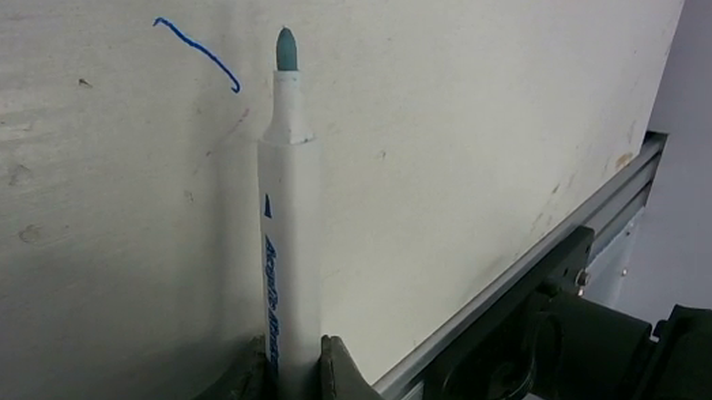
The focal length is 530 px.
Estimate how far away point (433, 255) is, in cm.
21.6
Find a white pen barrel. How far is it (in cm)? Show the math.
Location: (286, 240)
Edge pixels: (265, 269), (319, 267)
Span in the image = √((319 - 265)² + (269 - 267)²) = 54 px
True span ≈ 1.1 cm
Depth = focal length · true span / span in the image = 530 · 1.1 / 54 = 10.8 cm
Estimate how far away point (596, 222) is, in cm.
40.6
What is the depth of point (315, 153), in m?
0.104
